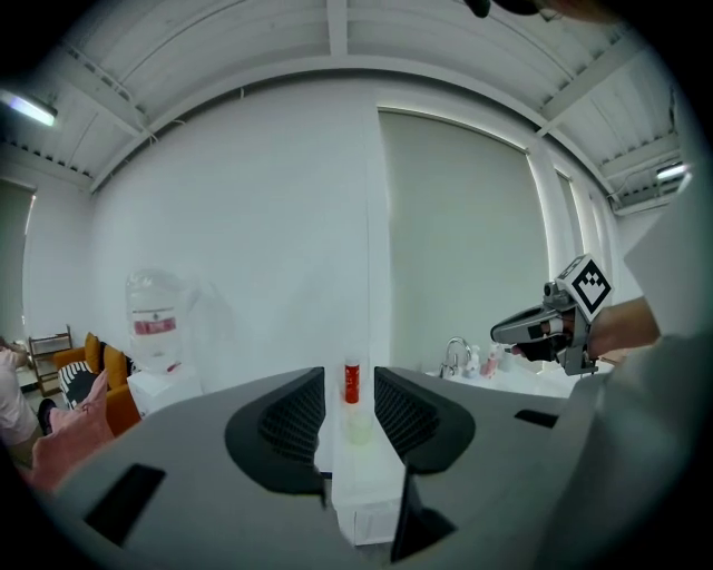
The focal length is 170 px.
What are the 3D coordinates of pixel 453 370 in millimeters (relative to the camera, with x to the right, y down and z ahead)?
(470, 412, 697)

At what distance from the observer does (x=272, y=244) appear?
0.730m

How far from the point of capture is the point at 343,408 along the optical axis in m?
0.588

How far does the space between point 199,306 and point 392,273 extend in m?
1.073

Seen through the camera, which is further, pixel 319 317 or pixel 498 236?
pixel 498 236

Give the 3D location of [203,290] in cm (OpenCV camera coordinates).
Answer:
(-82.2, 2.5, 71.8)

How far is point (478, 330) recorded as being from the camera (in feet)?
2.925

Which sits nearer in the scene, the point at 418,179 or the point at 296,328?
the point at 296,328

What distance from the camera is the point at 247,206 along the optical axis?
72.9 cm

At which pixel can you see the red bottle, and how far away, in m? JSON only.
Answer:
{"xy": [351, 382], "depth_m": 0.625}

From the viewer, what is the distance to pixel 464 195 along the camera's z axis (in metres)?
0.900

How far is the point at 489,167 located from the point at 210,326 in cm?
211.1

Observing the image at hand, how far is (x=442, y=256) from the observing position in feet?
2.922

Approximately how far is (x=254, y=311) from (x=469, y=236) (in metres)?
1.263

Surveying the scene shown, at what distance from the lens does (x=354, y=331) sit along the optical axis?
73.2 cm

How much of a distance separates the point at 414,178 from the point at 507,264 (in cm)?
83.4

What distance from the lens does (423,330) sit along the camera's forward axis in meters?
0.883
